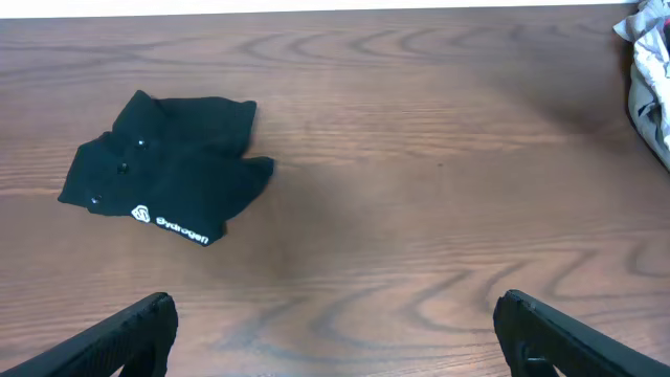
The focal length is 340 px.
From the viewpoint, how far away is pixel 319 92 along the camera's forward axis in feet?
1.852

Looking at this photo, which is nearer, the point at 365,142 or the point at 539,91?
the point at 365,142

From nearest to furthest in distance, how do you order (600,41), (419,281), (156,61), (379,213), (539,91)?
1. (419,281)
2. (379,213)
3. (156,61)
4. (539,91)
5. (600,41)

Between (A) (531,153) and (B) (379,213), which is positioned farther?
(A) (531,153)

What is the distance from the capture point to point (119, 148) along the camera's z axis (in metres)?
0.413

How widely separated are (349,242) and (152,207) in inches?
9.58

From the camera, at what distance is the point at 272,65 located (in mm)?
583

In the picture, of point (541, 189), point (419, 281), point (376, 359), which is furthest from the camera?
point (541, 189)

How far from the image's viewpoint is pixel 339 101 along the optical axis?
0.560m

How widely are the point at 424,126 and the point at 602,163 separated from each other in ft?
0.985

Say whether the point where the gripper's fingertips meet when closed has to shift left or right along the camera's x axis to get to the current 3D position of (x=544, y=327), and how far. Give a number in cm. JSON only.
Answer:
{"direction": "right", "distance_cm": 4.7}

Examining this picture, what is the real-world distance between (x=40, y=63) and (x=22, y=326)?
41.0cm

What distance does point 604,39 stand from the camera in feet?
2.286

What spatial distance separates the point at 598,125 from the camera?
1.936ft

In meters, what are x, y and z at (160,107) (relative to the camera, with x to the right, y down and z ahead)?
(-0.249, -0.115, 0.476)

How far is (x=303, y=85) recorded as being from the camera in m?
0.568

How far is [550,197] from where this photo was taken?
51.5 cm

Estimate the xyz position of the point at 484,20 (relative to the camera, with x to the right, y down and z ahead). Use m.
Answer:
(0.300, -0.344, 0.688)

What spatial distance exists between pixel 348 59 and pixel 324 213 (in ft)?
0.980

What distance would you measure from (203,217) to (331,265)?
0.553 ft

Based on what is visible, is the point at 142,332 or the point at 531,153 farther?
the point at 531,153

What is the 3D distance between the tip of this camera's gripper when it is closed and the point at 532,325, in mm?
49

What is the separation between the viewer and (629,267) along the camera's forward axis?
0.476m

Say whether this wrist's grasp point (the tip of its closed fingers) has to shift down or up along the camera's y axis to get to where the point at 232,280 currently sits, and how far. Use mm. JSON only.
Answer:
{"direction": "down", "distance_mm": 79}

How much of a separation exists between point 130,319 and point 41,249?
0.466m

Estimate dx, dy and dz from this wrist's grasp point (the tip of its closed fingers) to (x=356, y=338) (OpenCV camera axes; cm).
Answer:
(2.4, 14.5, 30.8)

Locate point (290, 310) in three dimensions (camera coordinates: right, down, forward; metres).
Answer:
(-0.056, 0.147, 0.411)
